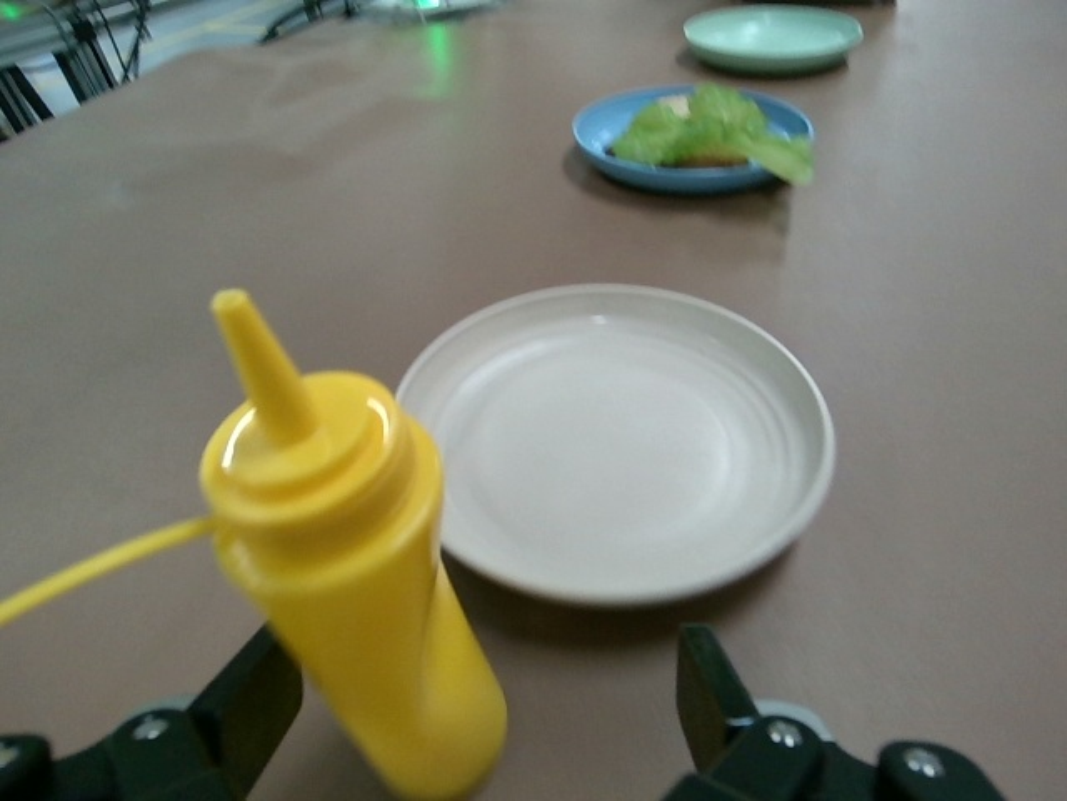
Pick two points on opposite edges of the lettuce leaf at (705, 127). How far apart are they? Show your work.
Physical span ≈ 13.9 cm
Edges: (636, 118), (809, 141)
Apparent span = √((809 − 636)² + (141 − 118)²) = 175 px
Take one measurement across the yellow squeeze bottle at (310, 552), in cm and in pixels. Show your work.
Physical span ≈ 3.8 cm
Edges: (229, 574), (438, 518)
Apparent span = √((438 − 229)² + (574 − 518)²) = 216 px
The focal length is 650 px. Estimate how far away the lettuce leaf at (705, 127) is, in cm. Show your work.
Distance = focal length × physical span ÷ apparent span = 650 × 13.9 ÷ 175 = 51.6 cm
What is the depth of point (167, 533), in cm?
27.7
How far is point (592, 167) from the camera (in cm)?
54.8
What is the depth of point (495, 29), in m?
0.900
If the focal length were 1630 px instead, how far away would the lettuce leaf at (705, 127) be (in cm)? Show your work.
Distance = focal length × physical span ÷ apparent span = 1630 × 13.9 ÷ 175 = 129.5 cm
